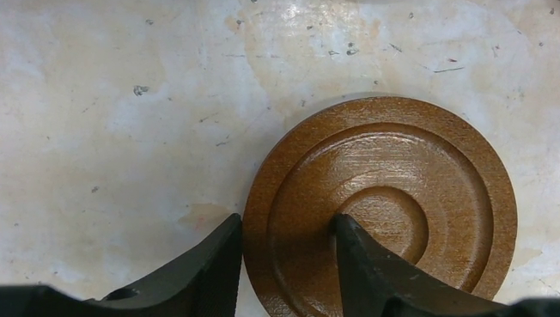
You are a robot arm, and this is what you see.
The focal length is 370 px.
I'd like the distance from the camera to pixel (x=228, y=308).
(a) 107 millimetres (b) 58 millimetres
(a)
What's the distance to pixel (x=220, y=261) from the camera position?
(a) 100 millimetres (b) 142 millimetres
(a)
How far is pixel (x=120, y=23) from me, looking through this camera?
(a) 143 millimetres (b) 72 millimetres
(a)
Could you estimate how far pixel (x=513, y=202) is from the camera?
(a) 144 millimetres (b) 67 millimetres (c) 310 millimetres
(a)
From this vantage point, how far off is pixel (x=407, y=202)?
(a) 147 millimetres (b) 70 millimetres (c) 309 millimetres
(a)
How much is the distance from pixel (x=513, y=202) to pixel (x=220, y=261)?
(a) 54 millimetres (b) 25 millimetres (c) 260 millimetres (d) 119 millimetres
(d)
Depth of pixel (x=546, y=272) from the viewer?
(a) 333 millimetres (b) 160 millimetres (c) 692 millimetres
(b)
